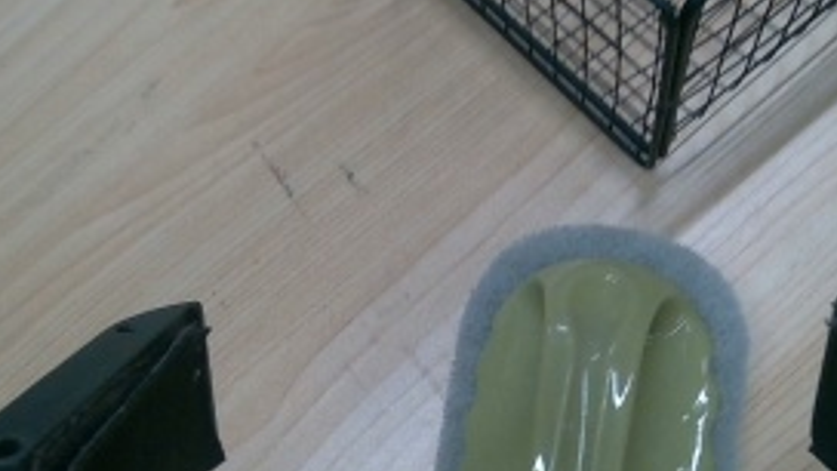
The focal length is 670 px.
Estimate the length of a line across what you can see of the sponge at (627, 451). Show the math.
Physical span ≈ 8.5 cm
Opposite edges: (440, 435), (734, 461)
Apparent span = sqrt((734 - 440)^2 + (461 - 435)^2) = 295 px
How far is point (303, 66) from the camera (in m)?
0.252
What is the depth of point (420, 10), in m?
0.247
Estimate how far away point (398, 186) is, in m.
0.230
